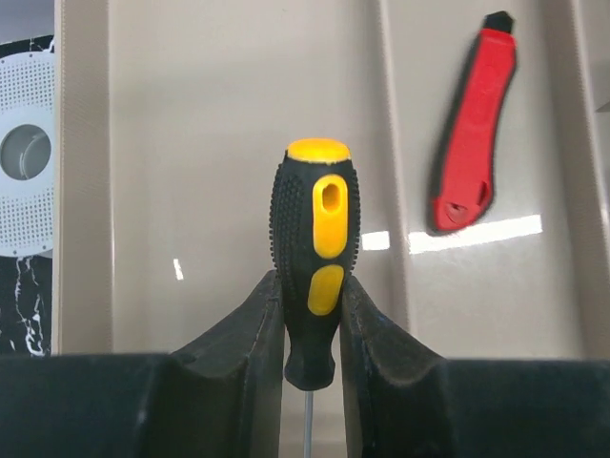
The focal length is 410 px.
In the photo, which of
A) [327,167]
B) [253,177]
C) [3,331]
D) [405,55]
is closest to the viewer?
[327,167]

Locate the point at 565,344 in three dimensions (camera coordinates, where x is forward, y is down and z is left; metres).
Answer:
(0.252, 0.073, -0.165)

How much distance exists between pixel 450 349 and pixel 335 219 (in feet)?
0.64

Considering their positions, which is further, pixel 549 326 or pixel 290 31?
pixel 549 326

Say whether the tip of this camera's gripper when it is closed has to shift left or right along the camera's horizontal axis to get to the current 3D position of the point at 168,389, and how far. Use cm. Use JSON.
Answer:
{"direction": "left", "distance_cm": 1.6}

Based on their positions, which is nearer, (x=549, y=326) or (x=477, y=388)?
(x=477, y=388)

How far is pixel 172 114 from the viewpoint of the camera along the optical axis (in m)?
0.24

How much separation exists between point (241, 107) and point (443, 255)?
0.16 m

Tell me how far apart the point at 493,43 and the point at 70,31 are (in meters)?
0.25

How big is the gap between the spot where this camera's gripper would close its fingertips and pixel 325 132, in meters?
0.10

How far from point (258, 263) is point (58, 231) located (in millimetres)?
97

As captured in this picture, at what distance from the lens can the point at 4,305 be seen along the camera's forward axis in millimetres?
459

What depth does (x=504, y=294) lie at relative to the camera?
26.2 centimetres

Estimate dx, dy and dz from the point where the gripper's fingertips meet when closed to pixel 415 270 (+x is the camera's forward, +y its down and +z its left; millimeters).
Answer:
(122, 8, -70)

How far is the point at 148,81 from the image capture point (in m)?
0.24

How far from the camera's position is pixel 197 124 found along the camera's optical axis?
23.4 centimetres

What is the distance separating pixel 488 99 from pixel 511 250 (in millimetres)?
99

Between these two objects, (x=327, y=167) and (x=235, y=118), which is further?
(x=235, y=118)

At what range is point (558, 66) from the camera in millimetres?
256

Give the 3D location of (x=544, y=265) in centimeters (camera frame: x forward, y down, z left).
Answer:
(25.9, 2.4, -15.5)

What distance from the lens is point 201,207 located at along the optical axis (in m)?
0.23

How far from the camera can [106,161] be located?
23.8cm

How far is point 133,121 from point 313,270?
0.18m

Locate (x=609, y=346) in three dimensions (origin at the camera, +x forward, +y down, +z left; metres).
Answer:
(0.226, 0.067, -0.174)

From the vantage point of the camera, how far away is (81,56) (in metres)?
0.23

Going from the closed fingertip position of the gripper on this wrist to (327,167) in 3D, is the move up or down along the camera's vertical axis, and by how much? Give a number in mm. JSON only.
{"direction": "up", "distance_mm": 35}

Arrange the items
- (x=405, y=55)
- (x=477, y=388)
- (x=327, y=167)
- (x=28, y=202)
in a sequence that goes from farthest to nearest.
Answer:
(x=28, y=202) → (x=405, y=55) → (x=327, y=167) → (x=477, y=388)
